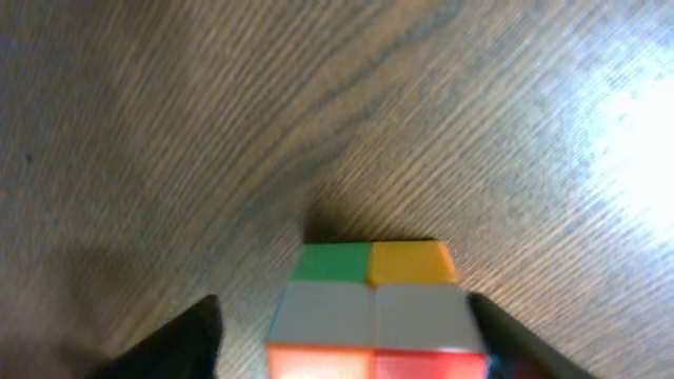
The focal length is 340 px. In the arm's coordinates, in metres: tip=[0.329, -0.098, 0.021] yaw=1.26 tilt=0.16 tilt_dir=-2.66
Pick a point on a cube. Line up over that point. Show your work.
Cube: pixel (413, 262)
Where the gripper would land: (333, 313)
Error right in the image: about 0.023 m
Error up in the image: about 0.008 m
Image right, in the arm's axes = (cos(yaw), sin(yaw)) = (cos(1.26), sin(1.26)) = (0.306, 0.952)
Image up, in the arm's axes = (-sin(yaw), cos(yaw)) = (-0.952, 0.306)
Move = error right * image right + error up * image up = 0.023 * (0.306, 0.952) + 0.008 * (-0.952, 0.306) = (-0.001, 0.024) m
Target = tip + move = (0.329, -0.098) + (-0.001, 0.024) = (0.328, -0.074) m
Distance to move = sqrt((-0.001)^2 + 0.024^2) = 0.024 m
Lined up to begin with (within 0.02 m)? 0.024 >= 0.02, so no
